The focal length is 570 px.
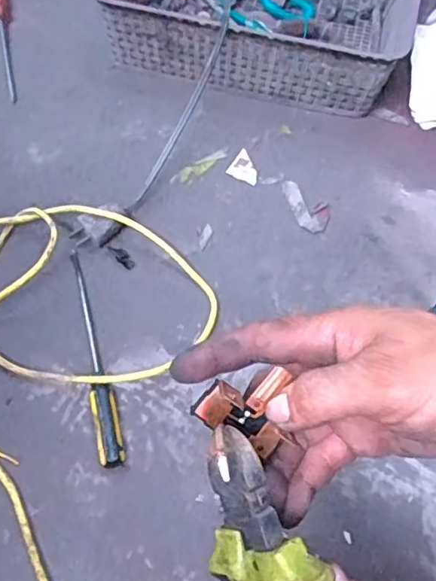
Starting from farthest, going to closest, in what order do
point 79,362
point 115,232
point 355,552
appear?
point 115,232 → point 79,362 → point 355,552

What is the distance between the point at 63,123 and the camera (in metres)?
0.65

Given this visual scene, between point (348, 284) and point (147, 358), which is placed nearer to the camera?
point (147, 358)

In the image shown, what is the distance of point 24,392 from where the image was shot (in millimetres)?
490

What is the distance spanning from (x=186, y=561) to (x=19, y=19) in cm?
65.2

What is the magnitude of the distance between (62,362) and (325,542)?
264 mm

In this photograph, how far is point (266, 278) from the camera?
1.820 ft

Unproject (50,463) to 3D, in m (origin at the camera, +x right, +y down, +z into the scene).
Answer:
(-0.136, 0.140, 0.459)

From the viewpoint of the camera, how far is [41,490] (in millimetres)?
447

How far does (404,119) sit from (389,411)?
20.06 inches

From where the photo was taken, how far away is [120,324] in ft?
1.72

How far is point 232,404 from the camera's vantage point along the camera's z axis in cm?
26.8

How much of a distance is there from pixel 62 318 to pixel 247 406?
0.30m

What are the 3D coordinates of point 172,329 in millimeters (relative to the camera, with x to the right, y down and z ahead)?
(-42, 36, 524)

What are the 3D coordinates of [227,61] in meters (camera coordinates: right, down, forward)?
(0.010, -0.254, 0.630)

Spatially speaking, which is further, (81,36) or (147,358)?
(81,36)

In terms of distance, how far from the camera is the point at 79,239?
21.92 inches

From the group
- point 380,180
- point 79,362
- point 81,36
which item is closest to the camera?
point 79,362

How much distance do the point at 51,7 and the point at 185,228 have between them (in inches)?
14.91

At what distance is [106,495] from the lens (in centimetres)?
44.9

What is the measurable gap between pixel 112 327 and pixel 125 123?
25.9cm

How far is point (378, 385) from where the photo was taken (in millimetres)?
233

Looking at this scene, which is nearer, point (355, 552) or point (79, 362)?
point (355, 552)
